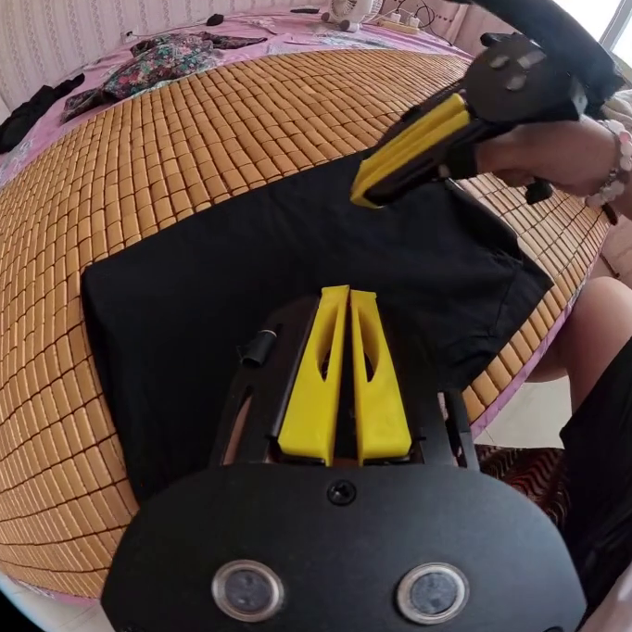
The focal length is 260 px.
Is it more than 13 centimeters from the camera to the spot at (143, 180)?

Yes

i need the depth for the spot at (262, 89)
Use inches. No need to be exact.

Approximately 16 inches.

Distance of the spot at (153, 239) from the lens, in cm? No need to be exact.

Looks like 27 centimeters.

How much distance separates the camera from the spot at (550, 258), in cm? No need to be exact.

Estimated at 28 centimeters.

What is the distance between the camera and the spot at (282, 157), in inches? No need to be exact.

About 13 inches from the camera.

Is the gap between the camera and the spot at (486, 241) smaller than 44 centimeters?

Yes

